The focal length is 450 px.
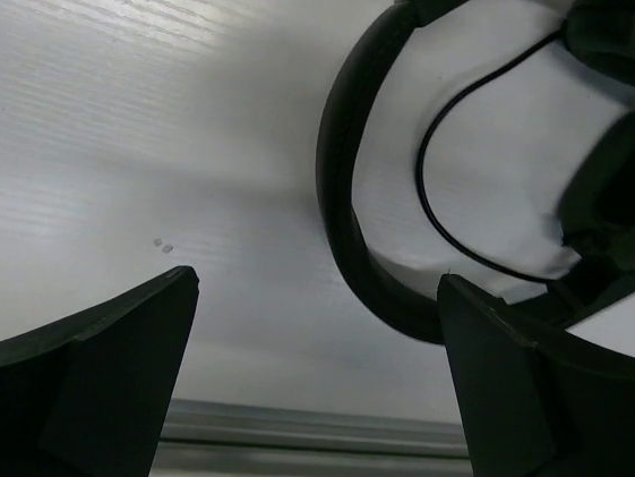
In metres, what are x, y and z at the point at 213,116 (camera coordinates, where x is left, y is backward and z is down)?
(0.043, -0.183, -0.050)

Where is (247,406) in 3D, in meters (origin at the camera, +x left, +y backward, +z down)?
(0.037, -0.241, 0.090)

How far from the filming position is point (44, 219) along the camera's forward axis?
0.187m

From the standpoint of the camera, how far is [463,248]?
0.225 meters

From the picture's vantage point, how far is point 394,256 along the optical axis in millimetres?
221

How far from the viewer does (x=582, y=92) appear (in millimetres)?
206

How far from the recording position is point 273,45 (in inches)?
6.97

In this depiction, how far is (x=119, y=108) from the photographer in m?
0.176

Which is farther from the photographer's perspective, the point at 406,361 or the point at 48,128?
the point at 406,361

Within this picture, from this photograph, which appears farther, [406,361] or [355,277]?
[406,361]

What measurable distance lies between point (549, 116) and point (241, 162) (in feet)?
0.483

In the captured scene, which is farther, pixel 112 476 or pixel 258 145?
pixel 258 145

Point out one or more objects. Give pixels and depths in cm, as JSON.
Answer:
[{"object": "headband", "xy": [346, 179], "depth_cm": 16.6}, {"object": "earcups", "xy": [633, 197], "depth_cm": 19.2}]

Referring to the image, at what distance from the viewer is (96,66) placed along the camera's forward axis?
16.9 cm

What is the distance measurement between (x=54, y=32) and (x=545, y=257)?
0.248 meters

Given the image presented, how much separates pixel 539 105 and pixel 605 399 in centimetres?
18.3

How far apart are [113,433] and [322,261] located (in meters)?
0.130

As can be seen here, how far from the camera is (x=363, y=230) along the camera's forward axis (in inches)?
8.40
